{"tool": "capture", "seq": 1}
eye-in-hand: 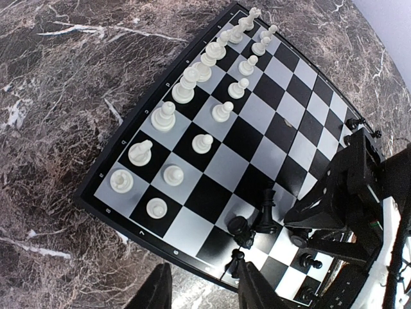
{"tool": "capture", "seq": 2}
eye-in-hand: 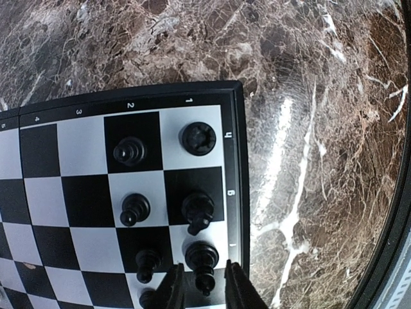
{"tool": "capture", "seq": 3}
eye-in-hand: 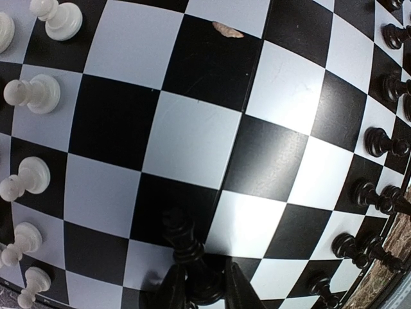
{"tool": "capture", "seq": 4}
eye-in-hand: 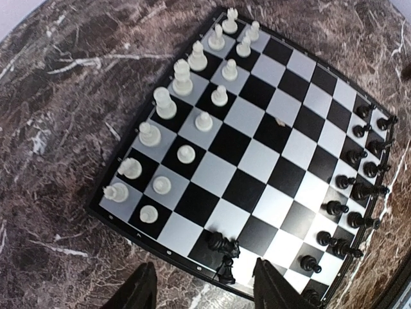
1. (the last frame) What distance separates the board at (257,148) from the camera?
20.4 cm.
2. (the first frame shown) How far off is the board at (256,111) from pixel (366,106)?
25.0 cm.
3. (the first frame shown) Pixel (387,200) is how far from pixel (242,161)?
12.4 cm.
